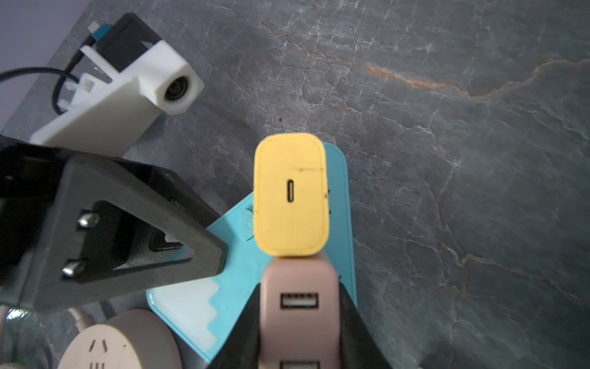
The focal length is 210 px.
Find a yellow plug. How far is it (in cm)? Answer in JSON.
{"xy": [290, 194], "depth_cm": 7.3}
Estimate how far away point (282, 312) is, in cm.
6.7
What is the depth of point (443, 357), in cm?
11.2
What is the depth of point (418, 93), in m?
0.14
